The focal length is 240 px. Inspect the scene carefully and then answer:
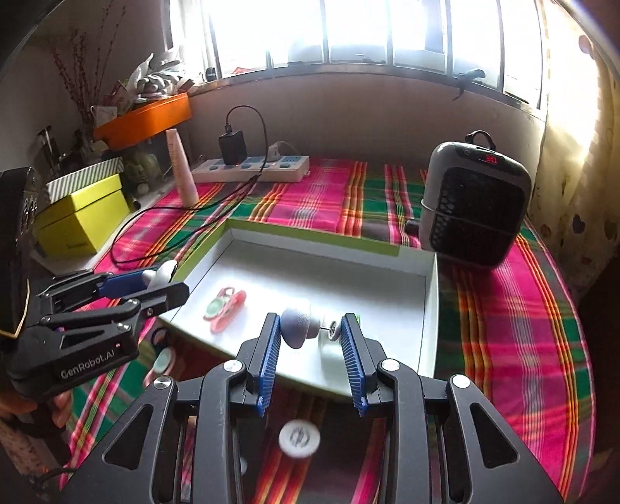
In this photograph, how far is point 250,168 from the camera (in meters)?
0.419

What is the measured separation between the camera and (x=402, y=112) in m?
0.414

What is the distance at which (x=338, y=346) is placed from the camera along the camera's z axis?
187mm

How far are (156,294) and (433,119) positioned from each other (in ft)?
1.853

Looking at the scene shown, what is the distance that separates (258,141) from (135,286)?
50.1 centimetres

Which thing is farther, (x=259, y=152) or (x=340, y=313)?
(x=259, y=152)

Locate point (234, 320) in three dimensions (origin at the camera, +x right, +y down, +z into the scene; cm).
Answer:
(-6.9, 5.7, 21.1)

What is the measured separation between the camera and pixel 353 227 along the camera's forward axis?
293mm

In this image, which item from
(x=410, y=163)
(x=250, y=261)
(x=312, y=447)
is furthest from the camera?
(x=410, y=163)

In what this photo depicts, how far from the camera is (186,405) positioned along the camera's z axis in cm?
6.2

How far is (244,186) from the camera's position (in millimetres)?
393

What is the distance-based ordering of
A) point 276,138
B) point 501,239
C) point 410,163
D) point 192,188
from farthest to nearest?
1. point 276,138
2. point 410,163
3. point 192,188
4. point 501,239

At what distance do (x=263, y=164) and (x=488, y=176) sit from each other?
35.9 centimetres

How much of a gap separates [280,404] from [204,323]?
10.8 centimetres

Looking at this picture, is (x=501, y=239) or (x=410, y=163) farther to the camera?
(x=410, y=163)

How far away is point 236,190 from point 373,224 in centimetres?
24.2

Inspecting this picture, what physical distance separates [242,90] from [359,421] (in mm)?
648

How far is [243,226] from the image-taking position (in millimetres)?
274

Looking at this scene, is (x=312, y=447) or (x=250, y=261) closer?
(x=312, y=447)

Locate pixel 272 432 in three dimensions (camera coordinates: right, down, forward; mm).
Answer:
(-26, 126, 139)

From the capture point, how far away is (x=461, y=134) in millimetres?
398

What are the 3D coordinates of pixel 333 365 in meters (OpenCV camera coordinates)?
(0.020, 0.084, 0.175)

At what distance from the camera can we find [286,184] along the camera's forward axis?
40.4 cm
